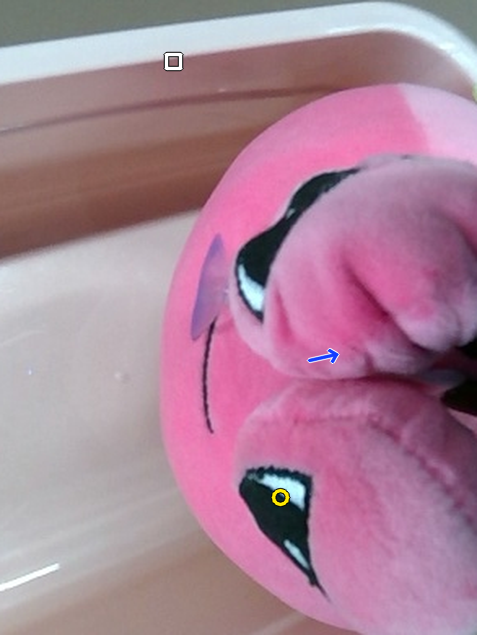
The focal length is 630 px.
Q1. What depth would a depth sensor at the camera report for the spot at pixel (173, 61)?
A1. 8.7 inches.

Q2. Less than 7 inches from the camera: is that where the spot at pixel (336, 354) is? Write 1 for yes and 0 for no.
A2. 1

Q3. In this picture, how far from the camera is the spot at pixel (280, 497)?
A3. 4.4 inches.

